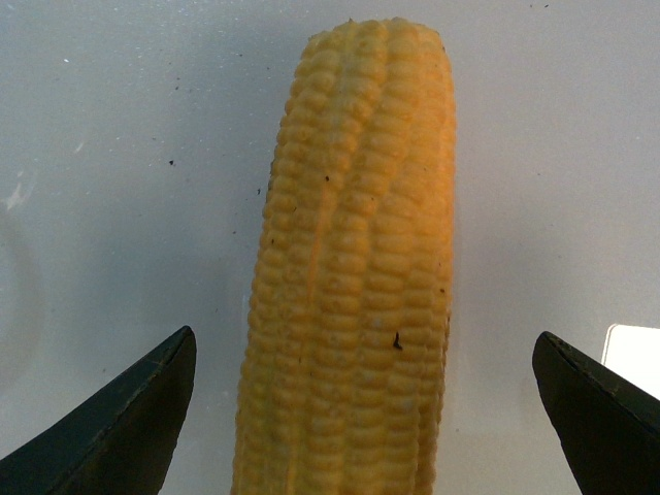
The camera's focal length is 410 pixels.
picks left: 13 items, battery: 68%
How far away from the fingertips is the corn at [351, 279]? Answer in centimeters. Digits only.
3
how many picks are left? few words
13 items left
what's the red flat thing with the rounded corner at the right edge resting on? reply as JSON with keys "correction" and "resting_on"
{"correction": "the flat thing at the right edge is white, not red", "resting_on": "the pale grey surface"}
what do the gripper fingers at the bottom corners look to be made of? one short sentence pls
They look like dark plastic or rubber.
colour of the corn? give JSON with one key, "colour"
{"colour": "orange-yellow"}
